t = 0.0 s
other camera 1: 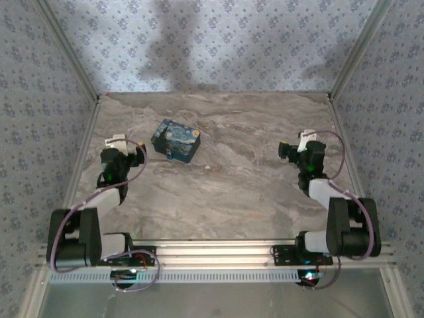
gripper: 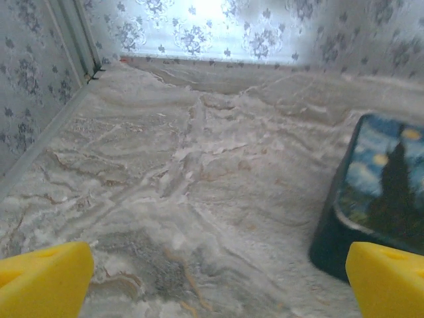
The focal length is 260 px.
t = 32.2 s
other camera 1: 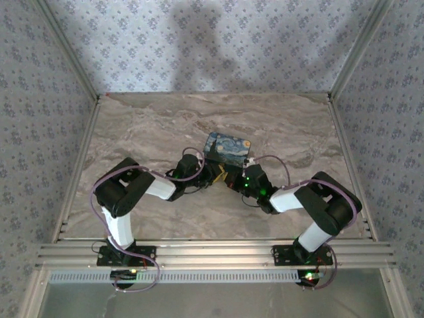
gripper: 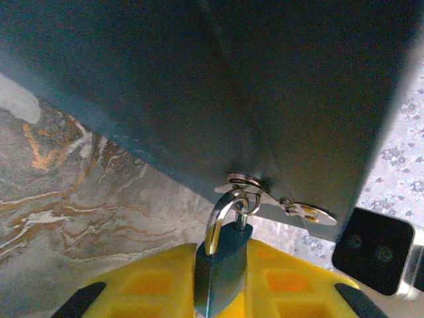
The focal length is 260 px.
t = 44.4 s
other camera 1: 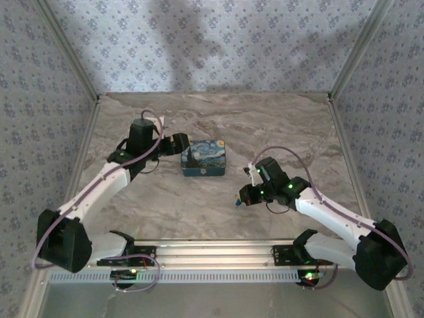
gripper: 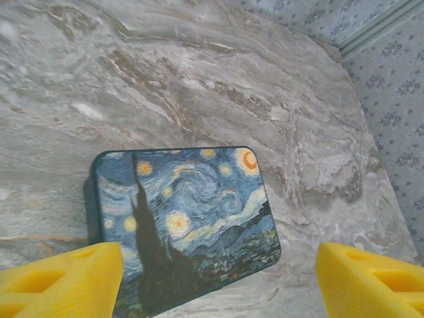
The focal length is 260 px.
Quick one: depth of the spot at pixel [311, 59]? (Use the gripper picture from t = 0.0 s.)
I'd say 43.1 cm.
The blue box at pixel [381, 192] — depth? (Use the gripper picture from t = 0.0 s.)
The depth is 16.8 cm.
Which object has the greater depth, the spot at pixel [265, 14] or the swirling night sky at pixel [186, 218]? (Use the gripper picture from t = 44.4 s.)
the spot at pixel [265, 14]
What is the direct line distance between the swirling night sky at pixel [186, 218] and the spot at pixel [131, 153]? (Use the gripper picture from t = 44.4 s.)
Roughly 7.1 cm.
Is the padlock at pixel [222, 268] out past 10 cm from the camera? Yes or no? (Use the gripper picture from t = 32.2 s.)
no
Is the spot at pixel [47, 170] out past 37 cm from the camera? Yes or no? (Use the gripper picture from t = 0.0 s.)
no
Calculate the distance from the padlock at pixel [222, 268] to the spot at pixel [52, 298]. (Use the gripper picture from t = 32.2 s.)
5.4 cm or so.
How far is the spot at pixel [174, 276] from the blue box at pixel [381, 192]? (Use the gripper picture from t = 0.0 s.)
They're about 15.9 cm apart.
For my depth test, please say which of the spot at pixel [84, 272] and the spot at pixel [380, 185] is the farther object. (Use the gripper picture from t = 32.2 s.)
The spot at pixel [380, 185] sits farther back.
